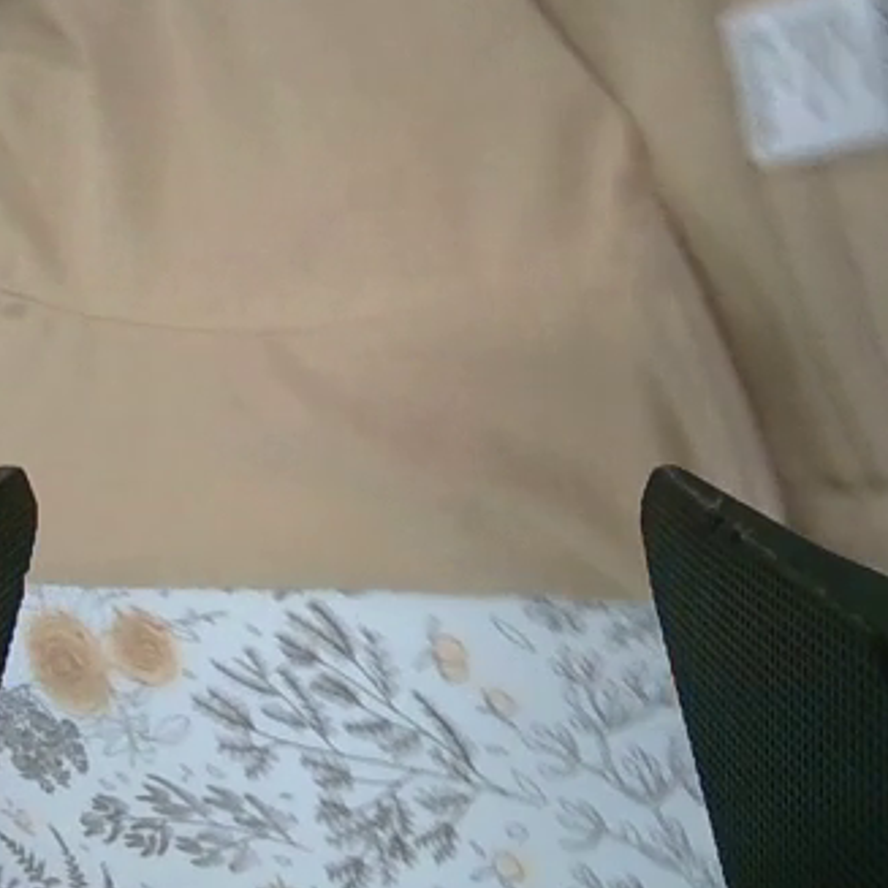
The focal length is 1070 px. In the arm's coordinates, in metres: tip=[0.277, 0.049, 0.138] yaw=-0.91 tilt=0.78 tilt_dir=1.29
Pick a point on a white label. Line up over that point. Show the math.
White label: at (807, 47)
Where the gripper would land: (603, 317)
Error right in the image ≈ 0.039 m
Error up in the image ≈ 0.061 m
Image right, in the arm's axes = (cos(yaw), sin(yaw)) = (cos(-0.91), sin(-0.91)) = (0.614, -0.790)
Image up, in the arm's axes = (-sin(yaw), cos(yaw)) = (0.790, 0.614)
Move = error right × image right + error up × image up = 0.039 × (0.614, -0.790) + 0.061 × (0.790, 0.614) = (0.072, 0.007) m
Target = tip + move = (0.277, 0.049) + (0.072, 0.007) = (0.349, 0.056) m
Length of the move = √(0.072² + 0.007²) = 0.072 m
Lined up before moving (within 0.02 m)? 0.072 ≥ 0.02, so no
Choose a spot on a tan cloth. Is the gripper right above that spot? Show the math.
Tan cloth: at (118, 93)
Where the gripper would land: (603, 317)
Error right in the image ≈ -0.144 m
Error up in the image ≈ 0.049 m
Image right, in the arm's axes = (cos(yaw), sin(yaw)) = (cos(-0.91), sin(-0.91)) = (0.614, -0.790)
Image up, in the arm's axes = (-sin(yaw), cos(yaw)) = (0.790, 0.614)
Move = error right × image right + error up × image up = -0.144 × (0.614, -0.790) + 0.049 × (0.790, 0.614) = (-0.050, 0.144) m
Target = tip + move = (0.277, 0.049) + (-0.050, 0.144) = (0.227, 0.193) m
Length of the move = √((-0.050)² + 0.144²) = 0.152 m
Lined up (within 0.02 m)? 0.152 ≥ 0.02, so no
